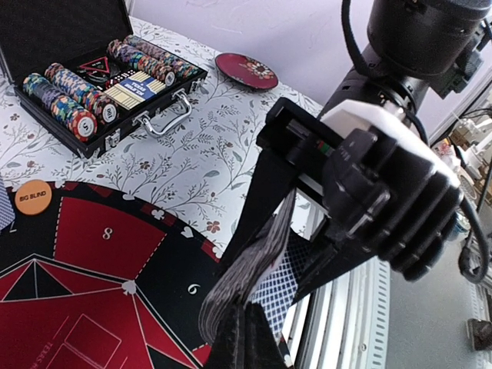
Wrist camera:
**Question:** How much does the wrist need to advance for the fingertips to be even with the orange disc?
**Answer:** 5.6 inches

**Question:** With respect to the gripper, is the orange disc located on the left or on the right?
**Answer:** Left

